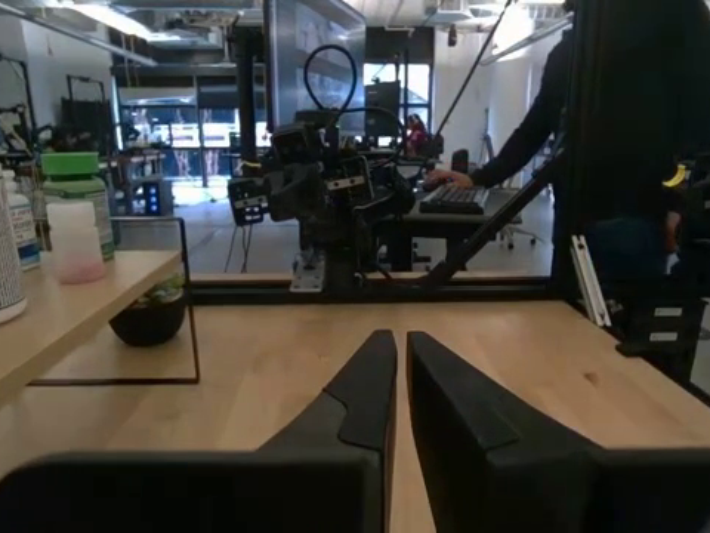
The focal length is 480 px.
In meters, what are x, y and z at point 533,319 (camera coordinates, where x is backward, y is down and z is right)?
(-0.691, 0.076, 0.258)

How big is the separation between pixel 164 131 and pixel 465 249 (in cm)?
456.8

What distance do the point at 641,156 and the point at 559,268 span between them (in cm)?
22.2

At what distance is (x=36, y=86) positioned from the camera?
443.7 cm

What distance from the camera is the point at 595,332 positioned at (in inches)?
25.22

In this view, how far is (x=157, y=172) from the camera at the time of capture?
4.613 meters

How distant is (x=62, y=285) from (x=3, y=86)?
5.328m

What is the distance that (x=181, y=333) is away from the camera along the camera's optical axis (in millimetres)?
645

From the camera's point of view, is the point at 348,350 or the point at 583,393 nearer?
the point at 583,393

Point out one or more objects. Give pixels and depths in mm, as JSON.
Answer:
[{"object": "person", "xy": [642, 133], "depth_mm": 759}]

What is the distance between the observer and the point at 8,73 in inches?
174.12

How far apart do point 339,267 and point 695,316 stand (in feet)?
1.910

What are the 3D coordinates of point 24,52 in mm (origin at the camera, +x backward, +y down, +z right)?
(-4364, -1954, -3024)

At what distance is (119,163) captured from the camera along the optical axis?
14.927 ft

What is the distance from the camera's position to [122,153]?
4.551 m

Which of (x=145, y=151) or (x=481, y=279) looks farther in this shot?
(x=145, y=151)

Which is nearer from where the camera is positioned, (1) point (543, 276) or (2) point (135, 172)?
(1) point (543, 276)

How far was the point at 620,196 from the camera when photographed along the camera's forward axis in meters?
0.762
